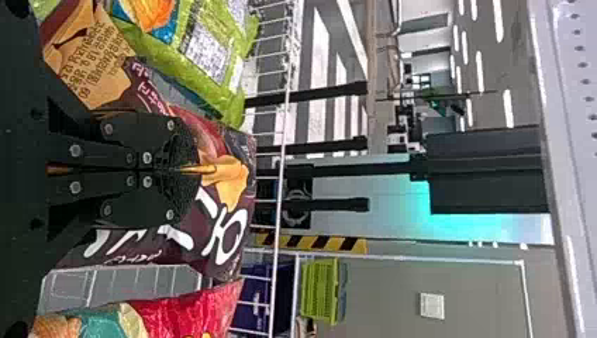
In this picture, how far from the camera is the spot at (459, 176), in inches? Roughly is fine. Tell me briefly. In camera coordinates, the spot at (459, 176) has a depth of 46 inches.
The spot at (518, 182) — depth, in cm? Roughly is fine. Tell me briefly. In this image, the depth of the spot at (518, 182) is roughly 114 centimeters.
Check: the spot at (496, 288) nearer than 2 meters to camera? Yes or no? Yes.
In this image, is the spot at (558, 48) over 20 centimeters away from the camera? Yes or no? Yes.
